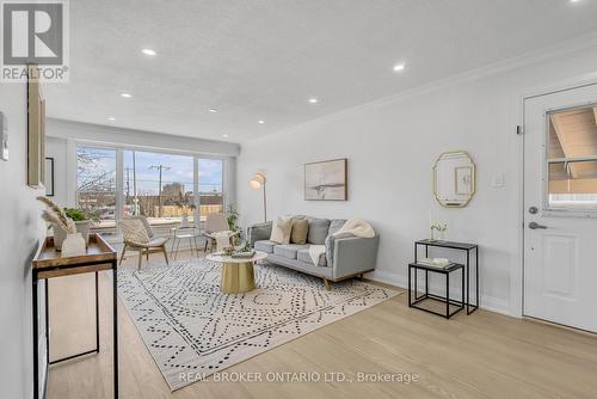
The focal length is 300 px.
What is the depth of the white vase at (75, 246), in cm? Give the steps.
Edge pixels: (61, 245), (86, 245)
True span ≈ 13.2 cm
Span in the image = 86 − 61 = 25 px
Depth = focal length × true span / span in the image = 300 × 13.2 / 25 = 158.4 cm
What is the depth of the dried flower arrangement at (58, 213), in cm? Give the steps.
Edge pixels: (37, 198), (76, 230)
True span ≈ 27.6 cm
Span in the image = √((76 − 37)² + (230 − 198)²) = 50 px
Depth = focal length × true span / span in the image = 300 × 27.6 / 50 = 165.6 cm
